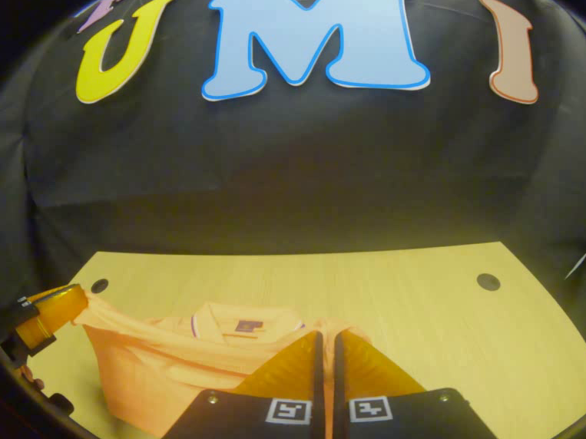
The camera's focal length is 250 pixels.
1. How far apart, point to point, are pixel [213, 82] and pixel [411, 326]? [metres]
0.542
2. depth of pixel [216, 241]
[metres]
0.511
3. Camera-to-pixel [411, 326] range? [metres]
0.313
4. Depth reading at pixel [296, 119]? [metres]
0.350
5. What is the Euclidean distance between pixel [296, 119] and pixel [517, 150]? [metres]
0.438
